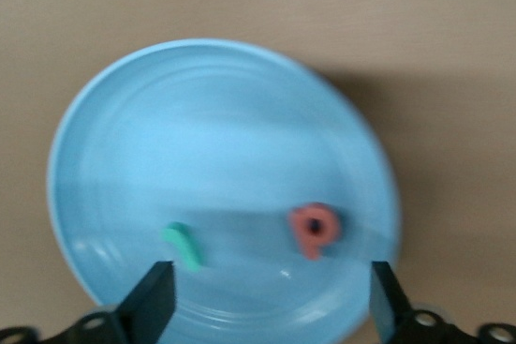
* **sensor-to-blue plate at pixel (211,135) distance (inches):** 8.1
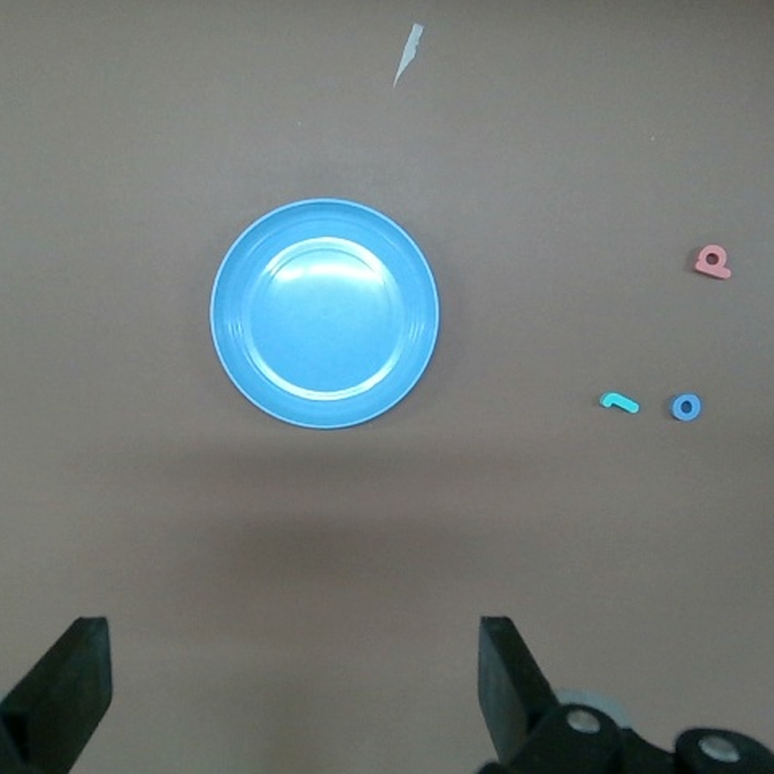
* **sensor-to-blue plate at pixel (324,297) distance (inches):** 22.0
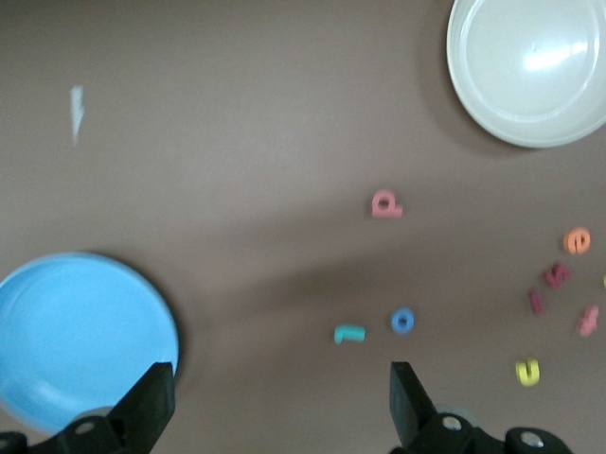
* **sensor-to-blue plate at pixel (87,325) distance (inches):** 15.5
